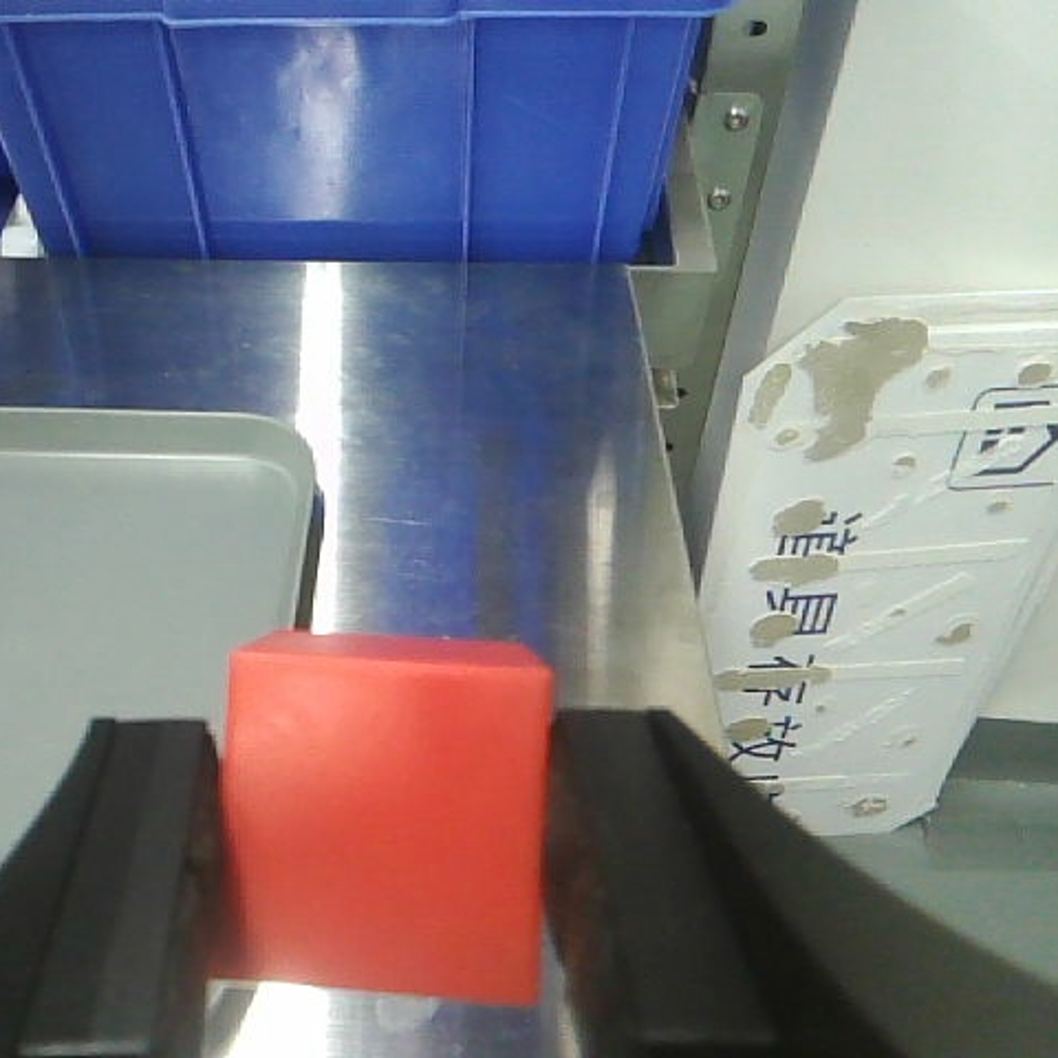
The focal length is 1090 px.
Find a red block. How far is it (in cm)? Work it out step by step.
Location: (386, 754)
Edges: (224, 809), (543, 824)
Size in pixels = sqrt((543 - 224)**2 + (824 - 809)**2) = 319 px
Actual size ~ 3.1 cm
Depth = focal length * actual size / size in pixels = 1090 * 3.1 / 319 = 10.6 cm
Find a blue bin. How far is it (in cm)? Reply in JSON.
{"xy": [342, 131], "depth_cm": 51.8}
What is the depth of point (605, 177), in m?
0.534
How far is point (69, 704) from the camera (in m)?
0.352
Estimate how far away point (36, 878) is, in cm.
8.6
